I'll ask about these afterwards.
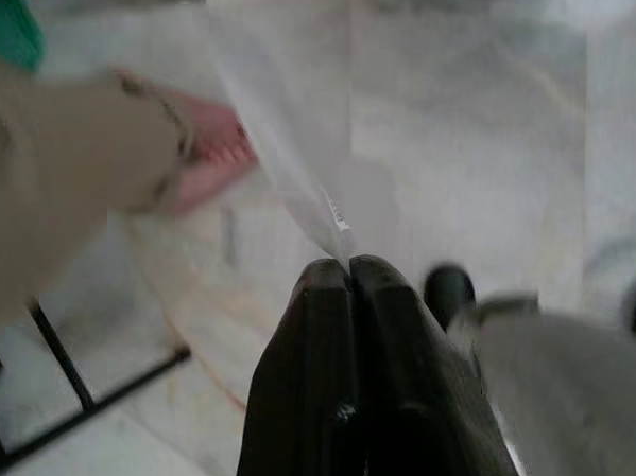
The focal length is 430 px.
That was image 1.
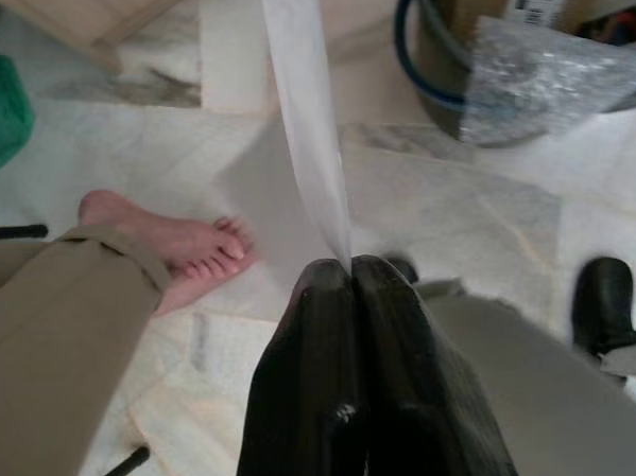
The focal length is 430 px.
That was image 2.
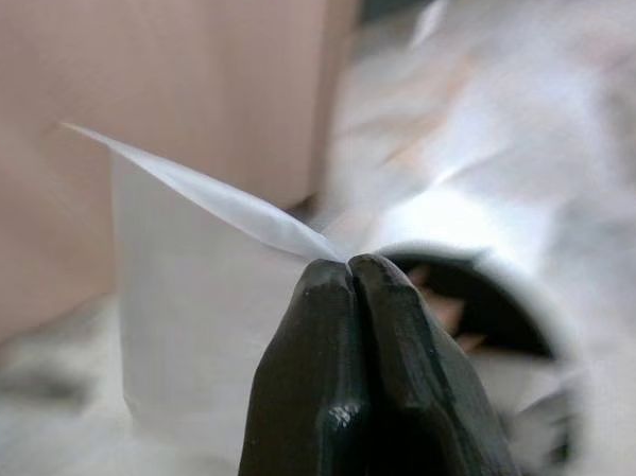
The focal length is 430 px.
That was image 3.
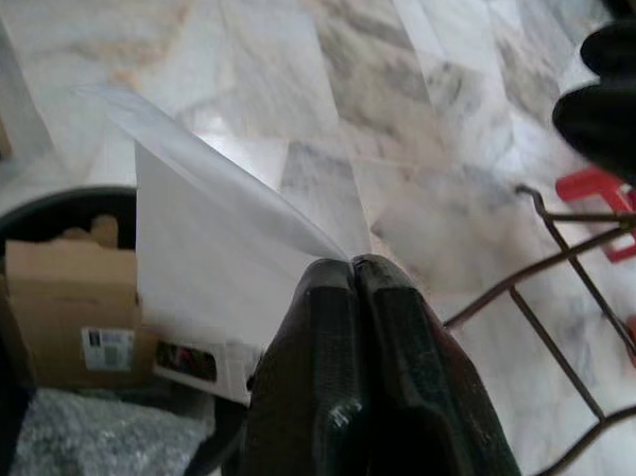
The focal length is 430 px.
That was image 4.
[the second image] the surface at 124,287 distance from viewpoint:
40.7 centimetres
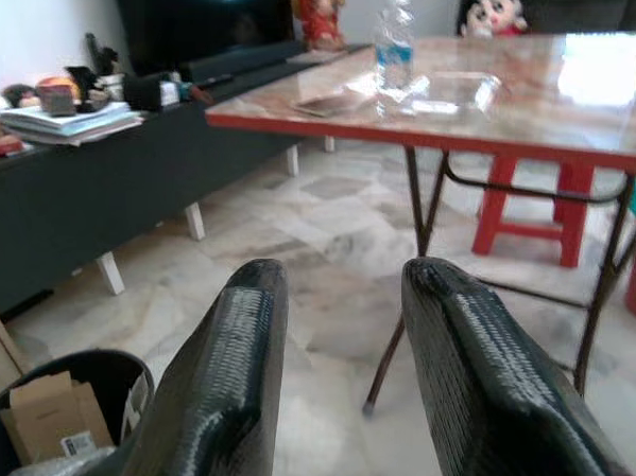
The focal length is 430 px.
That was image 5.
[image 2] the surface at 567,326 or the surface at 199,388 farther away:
the surface at 199,388
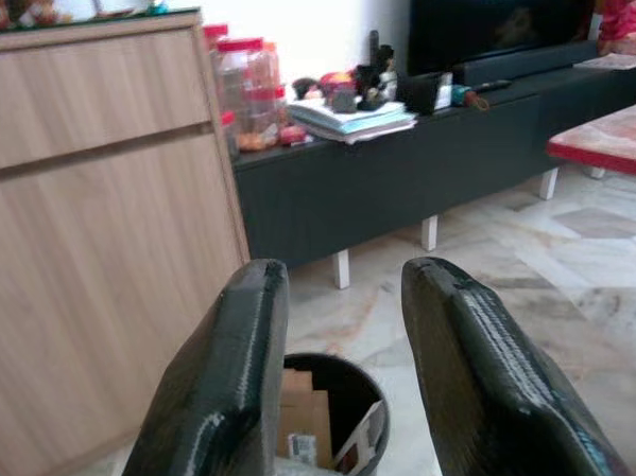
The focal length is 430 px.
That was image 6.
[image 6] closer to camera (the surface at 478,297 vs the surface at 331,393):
the surface at 478,297
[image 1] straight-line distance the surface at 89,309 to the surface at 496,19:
83.1 centimetres
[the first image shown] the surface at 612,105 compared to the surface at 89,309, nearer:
the surface at 612,105
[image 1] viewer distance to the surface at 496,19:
61.9 centimetres
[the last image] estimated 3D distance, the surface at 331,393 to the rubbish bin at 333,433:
8.4 centimetres
